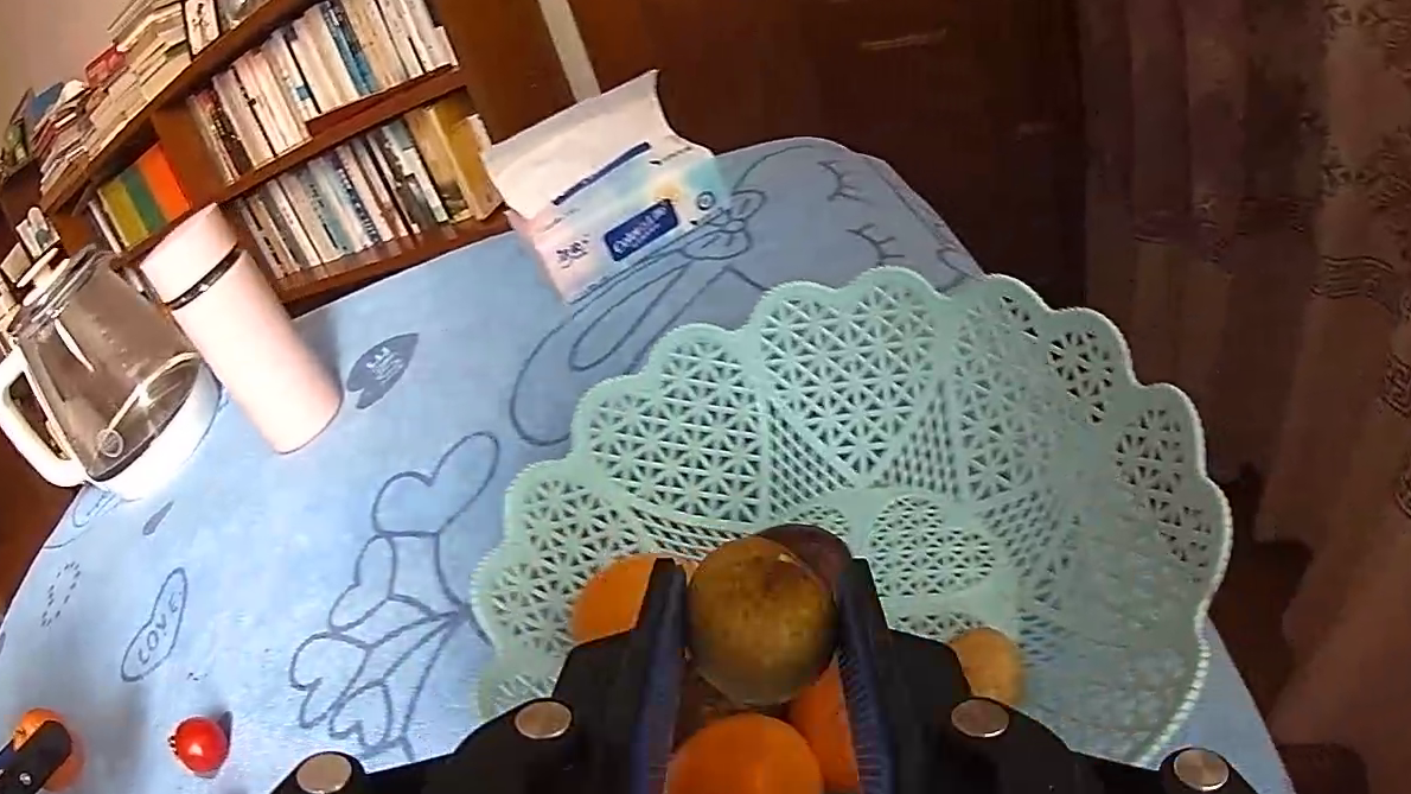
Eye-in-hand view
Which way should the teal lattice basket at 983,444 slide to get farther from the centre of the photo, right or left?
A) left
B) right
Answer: B
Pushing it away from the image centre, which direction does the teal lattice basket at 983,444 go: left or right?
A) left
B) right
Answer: B
